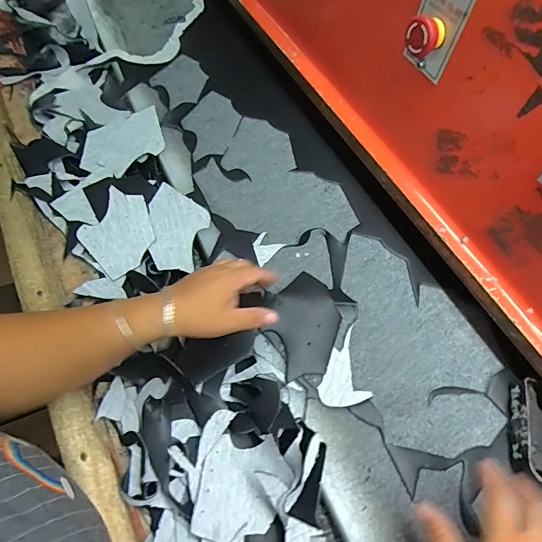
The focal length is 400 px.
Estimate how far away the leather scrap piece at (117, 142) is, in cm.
63.3
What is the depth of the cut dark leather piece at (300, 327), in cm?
49.6
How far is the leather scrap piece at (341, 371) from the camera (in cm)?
47.3
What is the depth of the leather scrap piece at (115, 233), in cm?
56.1
